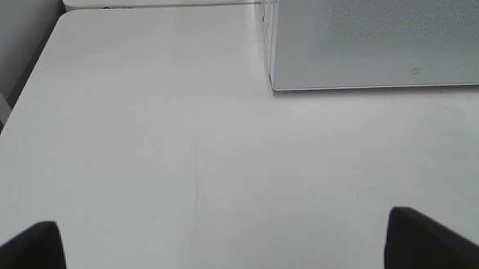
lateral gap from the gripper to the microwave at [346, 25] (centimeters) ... 13.8 to the right
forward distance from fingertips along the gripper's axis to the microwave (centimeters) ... 36.6
